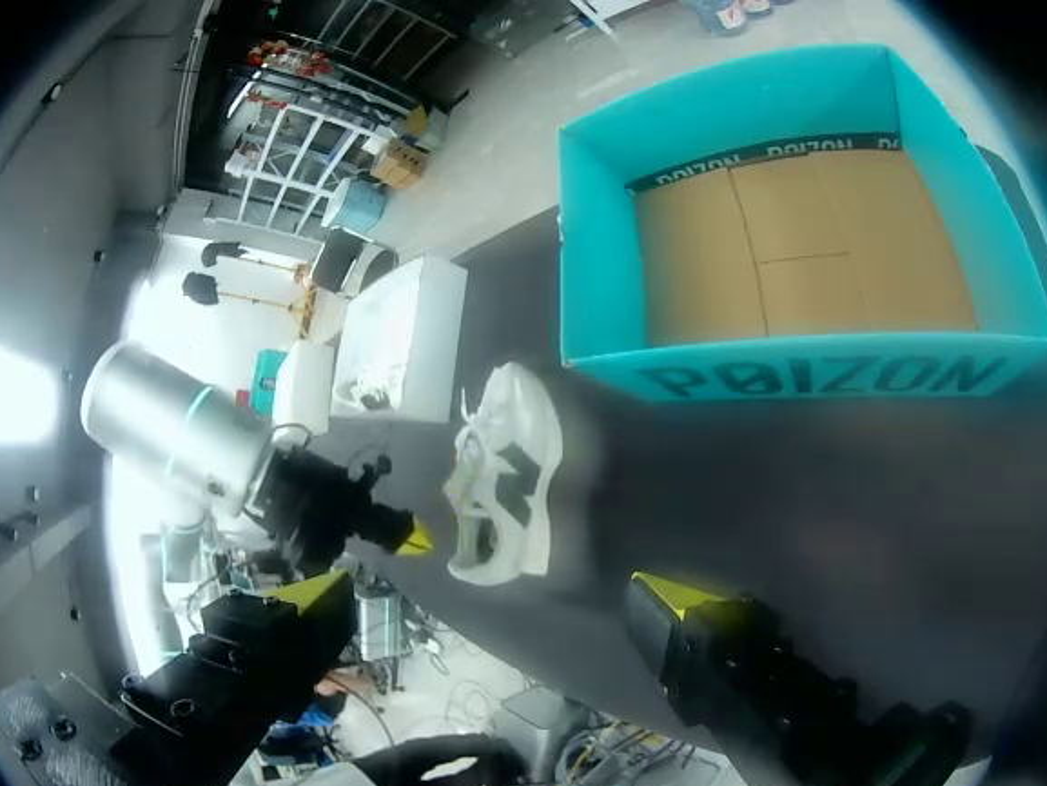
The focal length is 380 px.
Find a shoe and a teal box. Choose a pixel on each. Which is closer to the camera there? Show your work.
Shoe: pixel (510, 445), depth ≈ 45.9 cm
Teal box: pixel (603, 318), depth ≈ 33.2 cm
Depths: 33.2 < 45.9
Answer: teal box
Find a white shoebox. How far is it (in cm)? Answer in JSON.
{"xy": [418, 307], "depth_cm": 60.7}
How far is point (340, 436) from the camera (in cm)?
108.9
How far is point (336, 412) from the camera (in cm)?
87.1
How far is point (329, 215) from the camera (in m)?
3.154
